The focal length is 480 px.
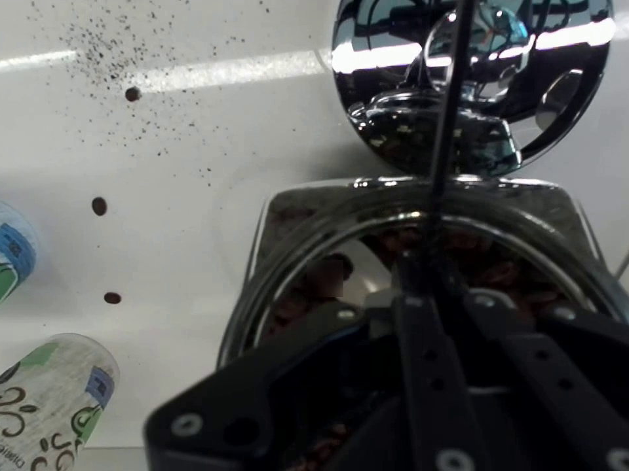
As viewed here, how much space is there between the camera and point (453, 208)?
165mm

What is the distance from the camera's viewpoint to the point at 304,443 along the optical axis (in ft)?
0.359

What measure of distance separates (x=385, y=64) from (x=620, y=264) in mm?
177

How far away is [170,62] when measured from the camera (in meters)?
0.258

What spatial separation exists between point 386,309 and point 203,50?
0.187 m

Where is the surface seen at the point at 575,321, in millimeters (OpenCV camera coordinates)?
(63, 21, 114)

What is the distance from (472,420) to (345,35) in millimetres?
195

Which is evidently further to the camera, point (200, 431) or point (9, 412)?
point (9, 412)

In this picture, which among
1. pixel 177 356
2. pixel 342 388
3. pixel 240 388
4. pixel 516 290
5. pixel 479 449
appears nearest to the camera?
pixel 479 449

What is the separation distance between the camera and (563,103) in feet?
0.744

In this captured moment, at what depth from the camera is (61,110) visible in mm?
277

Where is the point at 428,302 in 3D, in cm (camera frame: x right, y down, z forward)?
(2.9, 1.7, 12.2)

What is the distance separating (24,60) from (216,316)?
18.4cm

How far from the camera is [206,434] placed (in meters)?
0.084

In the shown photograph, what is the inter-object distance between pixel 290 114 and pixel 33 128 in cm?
15.1

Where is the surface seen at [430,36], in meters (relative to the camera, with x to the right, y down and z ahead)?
(0.054, -0.093, 0.222)

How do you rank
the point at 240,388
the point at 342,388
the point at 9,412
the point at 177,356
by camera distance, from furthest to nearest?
the point at 177,356 → the point at 9,412 → the point at 342,388 → the point at 240,388

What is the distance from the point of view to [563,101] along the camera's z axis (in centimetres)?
22.7

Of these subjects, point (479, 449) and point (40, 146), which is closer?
point (479, 449)

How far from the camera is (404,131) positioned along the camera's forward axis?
0.239 meters

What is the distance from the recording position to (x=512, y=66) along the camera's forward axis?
0.222 metres

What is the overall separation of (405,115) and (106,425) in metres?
0.325

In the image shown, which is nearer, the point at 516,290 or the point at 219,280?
the point at 516,290
